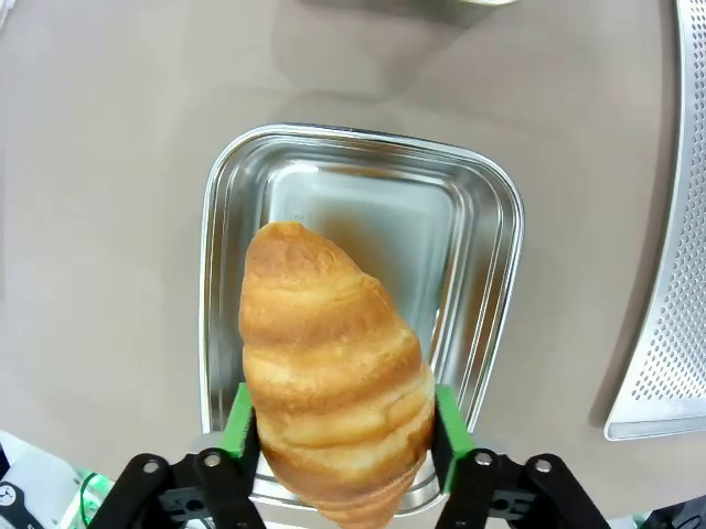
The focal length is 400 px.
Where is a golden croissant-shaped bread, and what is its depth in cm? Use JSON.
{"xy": [339, 377], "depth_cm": 10.7}
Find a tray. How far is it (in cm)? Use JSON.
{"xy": [425, 214], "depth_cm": 20.1}
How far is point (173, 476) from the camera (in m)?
0.086
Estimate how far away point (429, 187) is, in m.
0.197
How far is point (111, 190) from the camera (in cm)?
20.3
